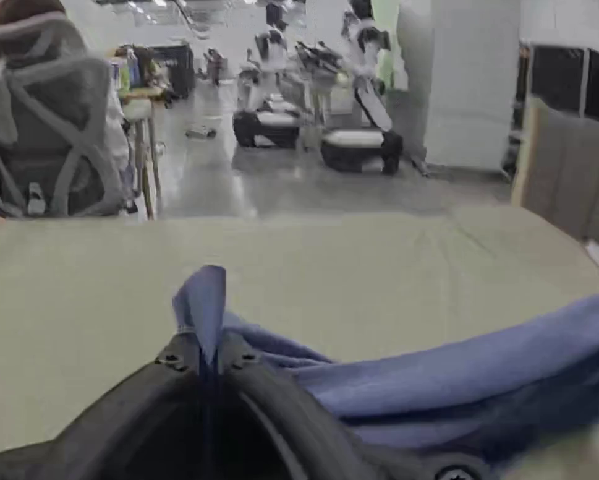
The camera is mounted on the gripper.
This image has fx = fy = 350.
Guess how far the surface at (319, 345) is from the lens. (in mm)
521

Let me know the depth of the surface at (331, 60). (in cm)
260.8

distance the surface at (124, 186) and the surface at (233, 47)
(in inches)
253.6

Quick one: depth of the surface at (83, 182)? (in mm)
912

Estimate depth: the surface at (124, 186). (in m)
1.066

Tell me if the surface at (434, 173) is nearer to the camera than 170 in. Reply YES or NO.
YES

